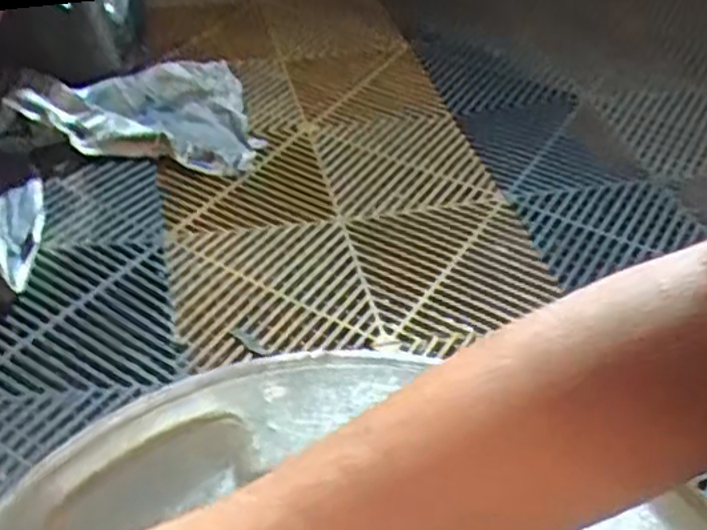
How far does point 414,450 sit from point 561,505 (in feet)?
0.18

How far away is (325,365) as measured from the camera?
1.215 feet

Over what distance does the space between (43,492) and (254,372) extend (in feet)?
0.32

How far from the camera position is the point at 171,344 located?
0.79 metres

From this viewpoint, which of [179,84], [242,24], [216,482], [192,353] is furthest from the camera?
[242,24]

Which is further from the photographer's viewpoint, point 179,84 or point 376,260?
point 179,84

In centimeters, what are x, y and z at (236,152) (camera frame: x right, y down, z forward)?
(-13.8, -13.3, 98.8)

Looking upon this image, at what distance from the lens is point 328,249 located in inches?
34.59

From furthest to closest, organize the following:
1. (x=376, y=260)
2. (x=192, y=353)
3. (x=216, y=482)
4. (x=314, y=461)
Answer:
(x=376, y=260), (x=192, y=353), (x=216, y=482), (x=314, y=461)

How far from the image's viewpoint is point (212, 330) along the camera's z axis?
793 millimetres

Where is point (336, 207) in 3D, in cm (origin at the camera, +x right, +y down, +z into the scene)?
(-1.9, -6.5, 93.9)

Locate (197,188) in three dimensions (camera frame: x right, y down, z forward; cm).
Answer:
(-17.5, -8.6, 94.0)

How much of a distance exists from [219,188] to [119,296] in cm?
20.0

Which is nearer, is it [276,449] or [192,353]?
[276,449]

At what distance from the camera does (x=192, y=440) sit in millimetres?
368

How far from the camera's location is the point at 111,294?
80.1 centimetres

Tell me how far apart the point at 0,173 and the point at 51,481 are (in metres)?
0.65

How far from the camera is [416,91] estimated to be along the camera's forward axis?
1.01m

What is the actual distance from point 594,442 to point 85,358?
1.863 feet

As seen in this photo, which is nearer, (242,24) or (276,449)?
(276,449)

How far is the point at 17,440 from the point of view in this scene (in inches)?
26.58

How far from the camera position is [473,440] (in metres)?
0.27

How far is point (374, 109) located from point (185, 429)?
71.1cm
